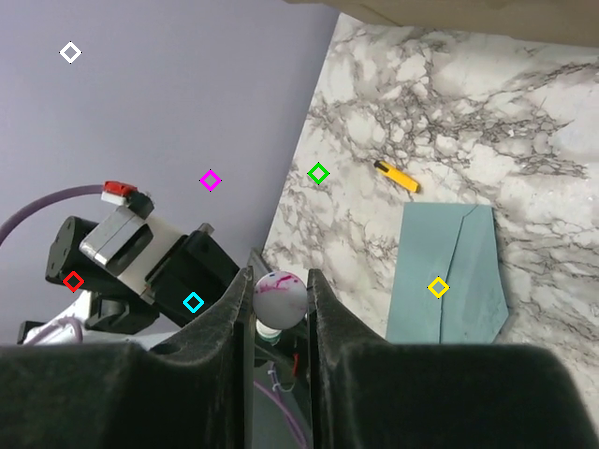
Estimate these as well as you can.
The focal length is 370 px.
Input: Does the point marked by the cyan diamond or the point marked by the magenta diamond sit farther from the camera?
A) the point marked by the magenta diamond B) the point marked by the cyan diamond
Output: A) the point marked by the magenta diamond
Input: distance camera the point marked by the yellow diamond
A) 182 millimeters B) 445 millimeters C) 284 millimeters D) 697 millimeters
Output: B) 445 millimeters
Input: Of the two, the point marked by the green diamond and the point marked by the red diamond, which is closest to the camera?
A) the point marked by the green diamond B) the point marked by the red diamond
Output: B) the point marked by the red diamond
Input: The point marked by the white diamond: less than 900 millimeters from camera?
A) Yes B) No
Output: A) Yes
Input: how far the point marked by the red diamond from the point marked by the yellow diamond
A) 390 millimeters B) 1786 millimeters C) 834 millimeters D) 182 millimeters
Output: A) 390 millimeters
